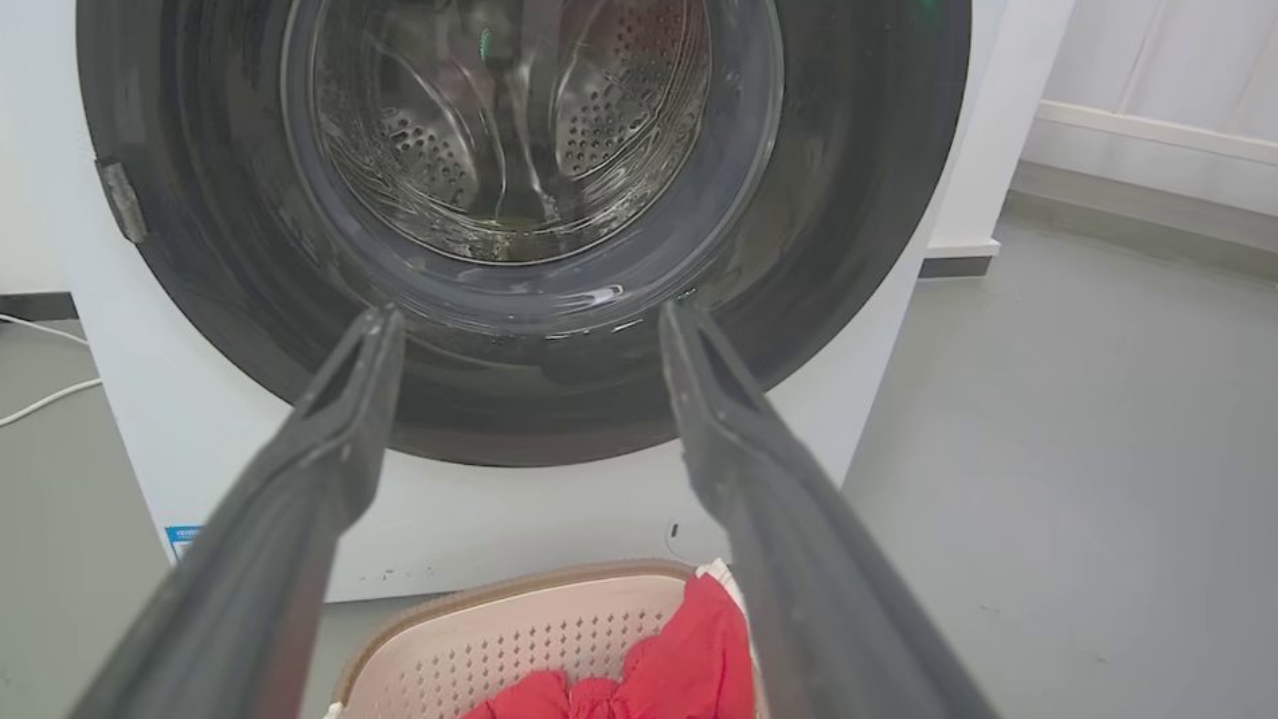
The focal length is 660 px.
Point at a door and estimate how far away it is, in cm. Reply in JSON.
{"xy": [200, 153], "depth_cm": 37.7}
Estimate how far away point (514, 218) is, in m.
0.508
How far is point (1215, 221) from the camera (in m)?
1.359
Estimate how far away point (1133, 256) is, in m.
1.343
